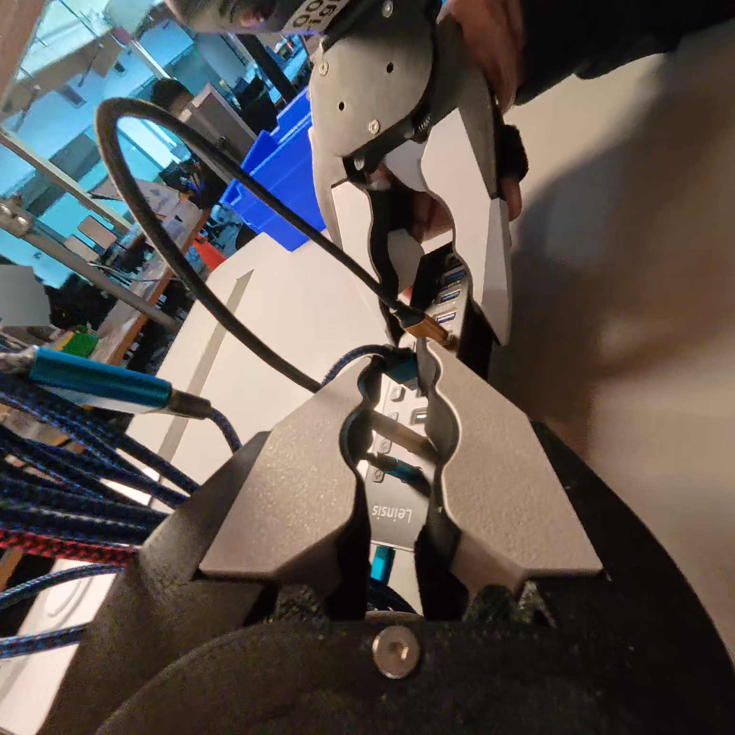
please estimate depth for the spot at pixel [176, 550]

6.8 cm.

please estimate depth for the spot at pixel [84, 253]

The camera is 484.9 cm from the spot at pixel [84, 253].

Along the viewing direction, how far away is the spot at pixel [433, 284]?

About 21.5 cm.

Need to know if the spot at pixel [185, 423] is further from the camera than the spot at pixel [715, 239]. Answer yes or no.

Yes.

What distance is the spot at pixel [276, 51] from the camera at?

Approximately 495.6 cm.

